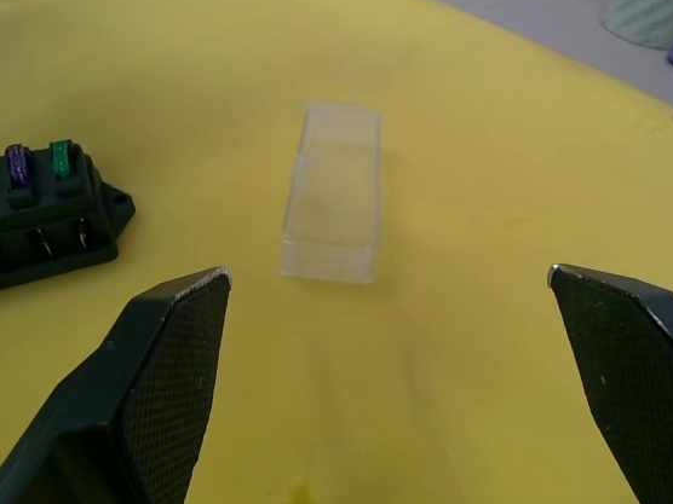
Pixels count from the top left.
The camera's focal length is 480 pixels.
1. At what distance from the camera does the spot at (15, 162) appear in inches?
6.8 inches
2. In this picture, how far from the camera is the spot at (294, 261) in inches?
7.1 inches
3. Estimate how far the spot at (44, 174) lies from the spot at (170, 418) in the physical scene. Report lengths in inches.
5.7 inches
